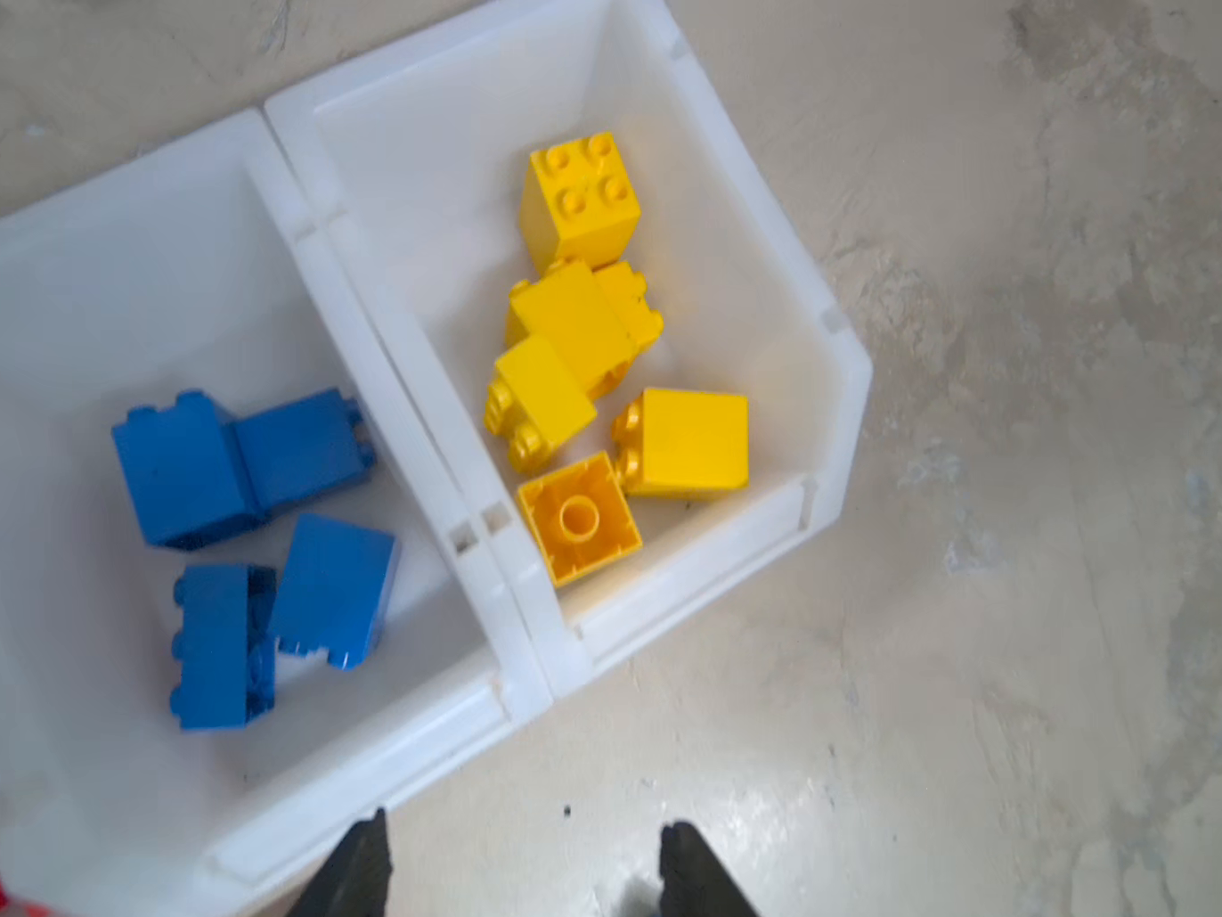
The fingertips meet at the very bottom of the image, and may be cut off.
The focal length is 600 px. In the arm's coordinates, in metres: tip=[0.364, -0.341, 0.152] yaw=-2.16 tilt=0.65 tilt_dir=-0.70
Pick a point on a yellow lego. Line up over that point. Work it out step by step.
Yellow lego: pixel (577, 514)
Going straight down, the gripper lands at: (496, 749)
Error right in the image ≈ 0.026 m
Error up in the image ≈ 0.070 m
Image right, in the arm's axes = (cos(yaw), sin(yaw)) = (cos(-2.16), sin(-2.16)) = (-0.556, -0.831)
Image up, in the arm's axes = (-sin(yaw), cos(yaw)) = (0.831, -0.556)
Move = error right × image right + error up × image up = 0.026 × (-0.556, -0.831) + 0.070 × (0.831, -0.556) = (0.044, -0.061) m
Target = tip + move = (0.364, -0.341) + (0.044, -0.061) = (0.408, -0.402) m
Distance to move = √(0.044² + (-0.061)²) = 0.075 m
Lined up to begin with (within 0.02 m)? 0.075 ≥ 0.02, so no
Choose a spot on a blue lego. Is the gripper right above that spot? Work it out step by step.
Blue lego: pixel (339, 569)
Going straight down, the gripper lands at: (496, 749)
Error right in the image ≈ -0.050 m
Error up in the image ≈ 0.053 m
Image right, in the arm's axes = (cos(yaw), sin(yaw)) = (cos(-2.16), sin(-2.16)) = (-0.556, -0.831)
Image up, in the arm's axes = (-sin(yaw), cos(yaw)) = (0.831, -0.556)
Move = error right × image right + error up × image up = -0.050 × (-0.556, -0.831) + 0.053 × (0.831, -0.556) = (0.072, 0.012) m
Target = tip + move = (0.364, -0.341) + (0.072, 0.012) = (0.436, -0.329) m
Distance to move = √(0.072² + 0.012²) = 0.073 m
Lined up (within 0.02 m)? 0.073 ≥ 0.02, so no
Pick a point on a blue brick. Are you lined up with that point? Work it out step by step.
Blue brick: pixel (304, 454)
Going straight down, the gripper lands at: (496, 749)
Error right in the image ≈ -0.067 m
Error up in the image ≈ 0.093 m
Image right, in the arm's axes = (cos(yaw), sin(yaw)) = (cos(-2.16), sin(-2.16)) = (-0.556, -0.831)
Image up, in the arm's axes = (-sin(yaw), cos(yaw)) = (0.831, -0.556)
Move = error right × image right + error up × image up = -0.067 × (-0.556, -0.831) + 0.093 × (0.831, -0.556) = (0.115, 0.004) m
Target = tip + move = (0.364, -0.341) + (0.115, 0.004) = (0.479, -0.337) m
Distance to move = √(0.115² + 0.004²) = 0.115 m
Lined up (within 0.02 m)? 0.115 ≥ 0.02, so no
